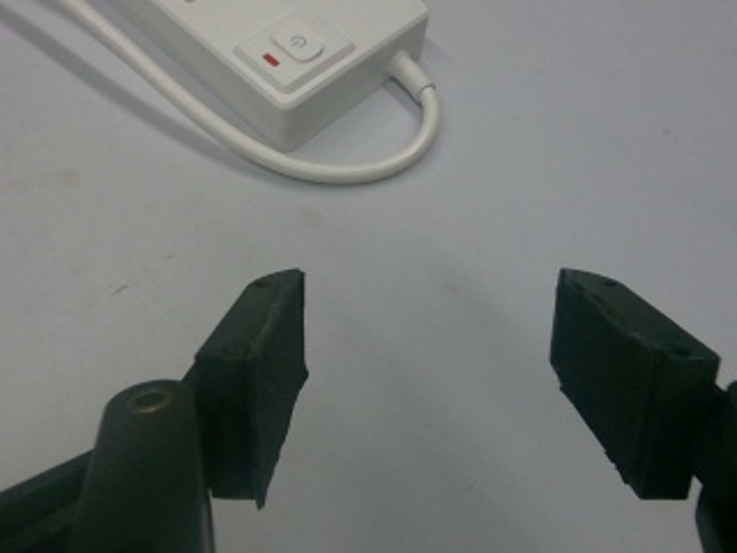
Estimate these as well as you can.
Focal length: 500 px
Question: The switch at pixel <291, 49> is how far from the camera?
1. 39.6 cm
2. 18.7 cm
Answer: 2.

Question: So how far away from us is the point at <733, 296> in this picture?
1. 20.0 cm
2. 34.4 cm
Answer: 1.

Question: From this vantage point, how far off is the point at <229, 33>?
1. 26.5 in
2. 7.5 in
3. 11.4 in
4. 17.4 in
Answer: 2.

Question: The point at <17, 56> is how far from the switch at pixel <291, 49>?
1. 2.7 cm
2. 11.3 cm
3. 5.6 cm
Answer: 2.

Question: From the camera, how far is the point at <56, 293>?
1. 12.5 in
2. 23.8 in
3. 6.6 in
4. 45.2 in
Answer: 3.

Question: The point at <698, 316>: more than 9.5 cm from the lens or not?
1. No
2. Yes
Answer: 2.

